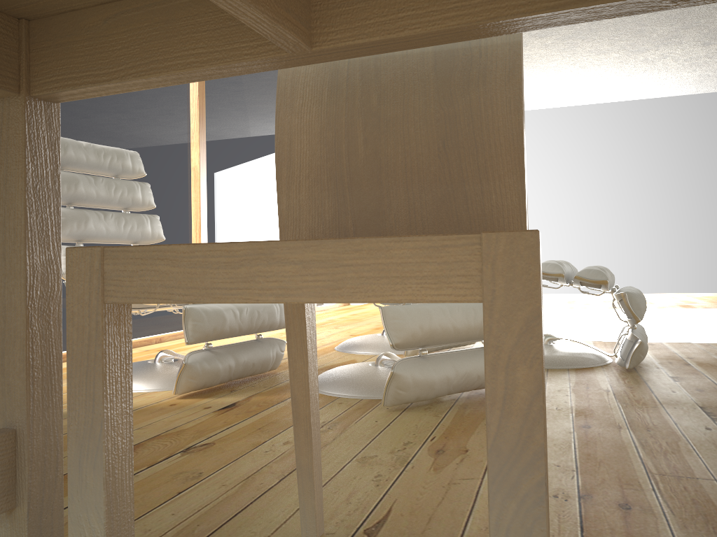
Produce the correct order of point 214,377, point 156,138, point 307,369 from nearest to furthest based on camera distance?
point 307,369, point 214,377, point 156,138

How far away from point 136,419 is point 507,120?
1392mm

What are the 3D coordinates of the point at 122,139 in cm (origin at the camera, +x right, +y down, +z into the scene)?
(-128, -60, 336)

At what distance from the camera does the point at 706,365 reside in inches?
95.4

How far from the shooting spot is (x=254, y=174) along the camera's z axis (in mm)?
4800

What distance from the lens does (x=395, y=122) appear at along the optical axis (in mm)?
856

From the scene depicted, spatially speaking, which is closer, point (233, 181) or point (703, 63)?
point (233, 181)

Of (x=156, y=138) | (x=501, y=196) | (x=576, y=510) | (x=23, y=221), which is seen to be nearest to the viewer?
(x=23, y=221)

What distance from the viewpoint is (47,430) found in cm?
75

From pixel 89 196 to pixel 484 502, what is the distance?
2034 millimetres

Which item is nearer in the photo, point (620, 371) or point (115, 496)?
point (115, 496)

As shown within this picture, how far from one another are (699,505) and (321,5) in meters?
1.01

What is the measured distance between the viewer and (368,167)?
0.87 m

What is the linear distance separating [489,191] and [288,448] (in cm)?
88

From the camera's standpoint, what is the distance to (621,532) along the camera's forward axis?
95 centimetres

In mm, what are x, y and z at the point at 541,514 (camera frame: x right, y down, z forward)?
(125, 181, 422)

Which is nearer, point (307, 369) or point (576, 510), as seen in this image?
point (307, 369)

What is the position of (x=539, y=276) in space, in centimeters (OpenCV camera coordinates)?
(12, 2, 43)

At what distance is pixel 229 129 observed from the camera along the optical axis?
4455 millimetres

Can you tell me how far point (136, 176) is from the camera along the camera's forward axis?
2.82m

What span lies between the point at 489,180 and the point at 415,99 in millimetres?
152

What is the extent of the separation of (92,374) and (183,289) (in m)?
0.12

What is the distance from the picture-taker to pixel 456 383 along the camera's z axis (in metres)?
1.86
